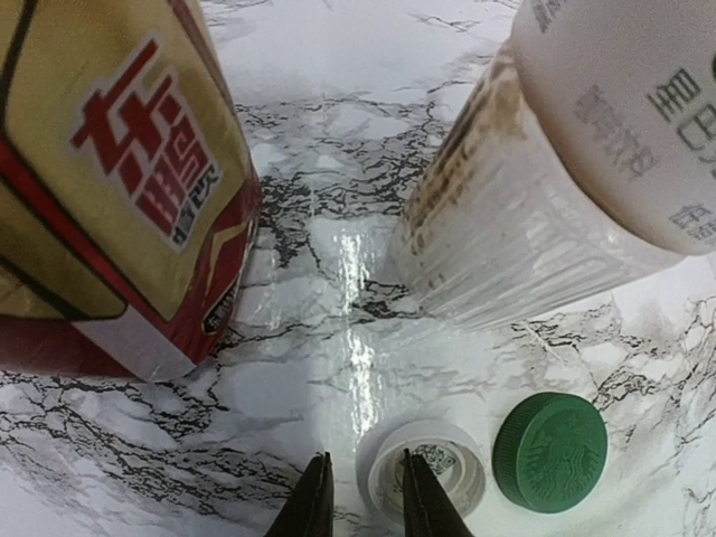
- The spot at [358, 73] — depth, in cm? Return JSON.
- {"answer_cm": 13.7}
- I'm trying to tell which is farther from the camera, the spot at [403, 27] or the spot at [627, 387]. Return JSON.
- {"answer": "spot at [403, 27]"}
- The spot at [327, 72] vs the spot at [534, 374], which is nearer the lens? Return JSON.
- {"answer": "spot at [534, 374]"}
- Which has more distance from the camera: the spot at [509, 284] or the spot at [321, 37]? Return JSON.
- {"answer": "spot at [321, 37]"}
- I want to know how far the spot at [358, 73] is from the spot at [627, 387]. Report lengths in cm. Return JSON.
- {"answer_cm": 16.4}
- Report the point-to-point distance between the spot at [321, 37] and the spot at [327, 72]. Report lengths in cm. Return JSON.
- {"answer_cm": 2.3}
